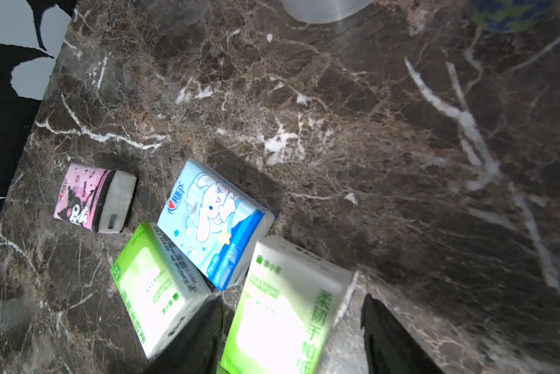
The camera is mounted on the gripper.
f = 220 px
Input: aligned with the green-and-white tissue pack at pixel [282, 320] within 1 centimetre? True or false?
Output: False
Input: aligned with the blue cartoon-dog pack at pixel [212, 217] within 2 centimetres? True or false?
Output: False
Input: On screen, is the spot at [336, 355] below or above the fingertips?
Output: Below
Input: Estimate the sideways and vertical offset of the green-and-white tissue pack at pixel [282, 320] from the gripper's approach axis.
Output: Left by 0.2 inches, down by 1.1 inches
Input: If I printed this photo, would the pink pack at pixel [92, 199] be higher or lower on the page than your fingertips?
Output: Higher
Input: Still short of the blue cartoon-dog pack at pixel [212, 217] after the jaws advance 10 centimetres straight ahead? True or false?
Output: False
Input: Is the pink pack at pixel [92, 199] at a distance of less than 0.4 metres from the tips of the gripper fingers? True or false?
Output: True
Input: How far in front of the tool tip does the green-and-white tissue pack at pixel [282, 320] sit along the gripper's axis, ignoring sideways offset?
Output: About 0.5 inches
